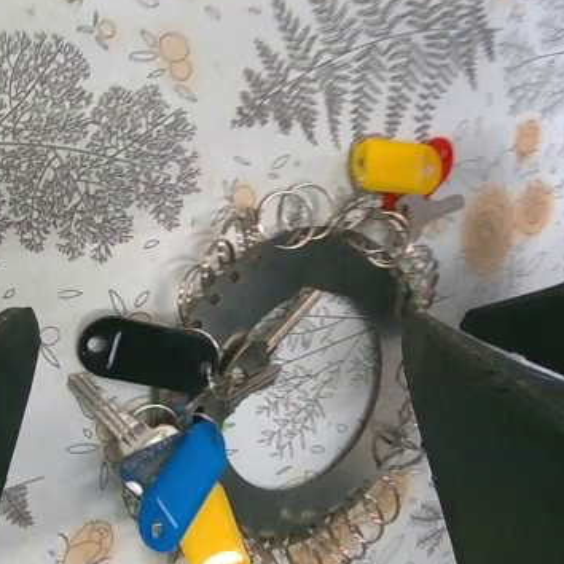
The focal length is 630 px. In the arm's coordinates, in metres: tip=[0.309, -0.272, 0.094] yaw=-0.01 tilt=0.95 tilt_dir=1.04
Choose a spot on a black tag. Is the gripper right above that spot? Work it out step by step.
Black tag: at (117, 348)
Where the gripper would land: (96, 287)
Gap right in the picture ≈ 0.005 m
Gap up in the picture ≈ -0.021 m
Picture right, in the arm's axes = (cos(yaw), sin(yaw)) = (cos(-0.01), sin(-0.01)) = (1.000, -0.010)
Picture up, in the arm's axes = (-sin(yaw), cos(yaw)) = (0.010, 1.000)
Move = gap right · picture right + gap up · picture up = 0.005 · (1.000, -0.010) + (-0.021) · (0.010, 1.000) = (0.005, -0.021) m
New position = tip + move = (0.309, -0.272) + (0.005, -0.021) = (0.314, -0.293) m
Distance to move = √(0.005² + (-0.021)²) = 0.022 m
Lined up (within 0.02 m)? 0.022 ≥ 0.02, so no
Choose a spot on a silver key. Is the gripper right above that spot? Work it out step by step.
Silver key: at (134, 435)
Where the gripper would land: (96, 287)
Gap right in the picture ≈ 0.013 m
Gap up in the picture ≈ -0.054 m
Picture right, in the arm's axes = (cos(yaw), sin(yaw)) = (cos(-0.01), sin(-0.01)) = (1.000, -0.010)
Picture up, in the arm's axes = (-sin(yaw), cos(yaw)) = (0.010, 1.000)
Move = gap right · picture right + gap up · picture up = 0.013 · (1.000, -0.010) + (-0.054) · (0.010, 1.000) = (0.012, -0.054) m
New position = tip + move = (0.309, -0.272) + (0.012, -0.054) = (0.321, -0.326) m
Distance to move = √(0.012² + (-0.054)²) = 0.055 m
Lined up (within 0.02 m)? 0.055 ≥ 0.02, so no
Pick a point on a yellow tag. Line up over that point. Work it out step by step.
Yellow tag: at (215, 555)
Where the gripper would land: (96, 287)
Gap right in the picture ≈ 0.034 m
Gap up in the picture ≈ -0.097 m
Picture right, in the arm's axes = (cos(yaw), sin(yaw)) = (cos(-0.01), sin(-0.01)) = (1.000, -0.010)
Picture up, in the arm's axes = (-sin(yaw), cos(yaw)) = (0.010, 1.000)
Move = gap right · picture right + gap up · picture up = 0.034 · (1.000, -0.010) + (-0.097) · (0.010, 1.000) = (0.033, -0.097) m
New position = tip + move = (0.309, -0.272) + (0.033, -0.097) = (0.342, -0.369) m
Distance to move = √(0.033² + (-0.097)²) = 0.102 m
Lined up to begin with (within 0.02 m)? 0.102 ≥ 0.02, so no
